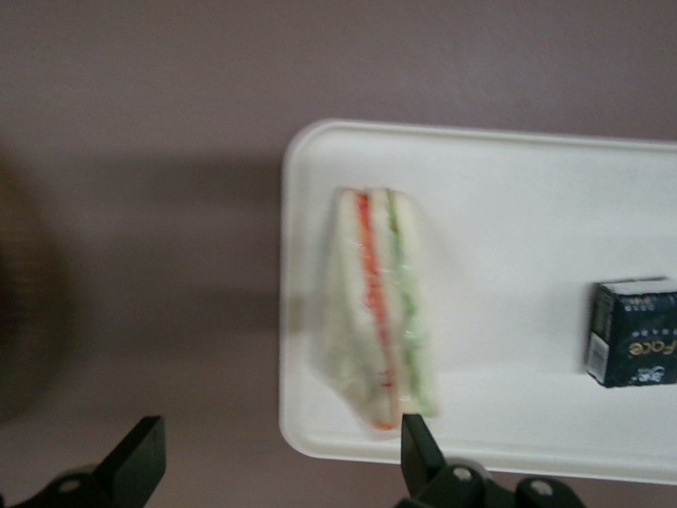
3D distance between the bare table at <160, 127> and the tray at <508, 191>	244 mm
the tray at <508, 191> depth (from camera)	282 mm
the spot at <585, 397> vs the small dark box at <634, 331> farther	the spot at <585, 397>
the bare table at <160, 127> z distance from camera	283 mm
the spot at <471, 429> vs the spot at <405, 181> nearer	the spot at <405, 181>
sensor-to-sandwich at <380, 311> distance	298 mm
